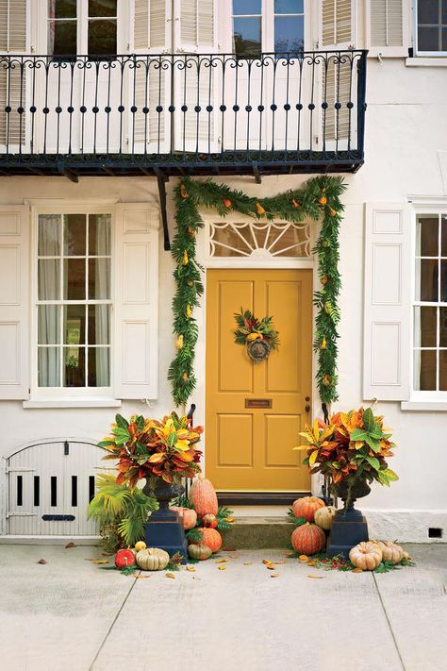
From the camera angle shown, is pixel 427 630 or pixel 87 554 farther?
pixel 87 554

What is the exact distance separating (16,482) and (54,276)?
206cm

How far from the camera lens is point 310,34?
8.88m

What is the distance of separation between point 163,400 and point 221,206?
1956 mm

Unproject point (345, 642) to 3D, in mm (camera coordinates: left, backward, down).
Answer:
(-798, -6023, 2003)

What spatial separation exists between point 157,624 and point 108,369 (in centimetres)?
328

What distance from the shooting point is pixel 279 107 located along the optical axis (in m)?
8.81

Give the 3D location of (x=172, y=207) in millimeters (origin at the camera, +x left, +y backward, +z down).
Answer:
(501, -8984, -1250)

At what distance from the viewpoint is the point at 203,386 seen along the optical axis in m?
8.95

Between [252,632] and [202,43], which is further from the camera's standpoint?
[202,43]

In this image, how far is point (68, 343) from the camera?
9.18 m

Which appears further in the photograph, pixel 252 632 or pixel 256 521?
pixel 256 521

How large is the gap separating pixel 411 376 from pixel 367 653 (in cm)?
357

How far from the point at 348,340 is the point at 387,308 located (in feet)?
1.57

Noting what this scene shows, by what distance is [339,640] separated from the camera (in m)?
6.05

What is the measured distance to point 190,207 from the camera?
8836mm

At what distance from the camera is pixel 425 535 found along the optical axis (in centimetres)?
873

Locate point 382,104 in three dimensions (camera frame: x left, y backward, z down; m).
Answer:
(-1.53, -8.85, -2.22)

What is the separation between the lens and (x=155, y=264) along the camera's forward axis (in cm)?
891

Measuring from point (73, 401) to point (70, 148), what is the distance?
241 cm

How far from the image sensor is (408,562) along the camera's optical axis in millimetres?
7965
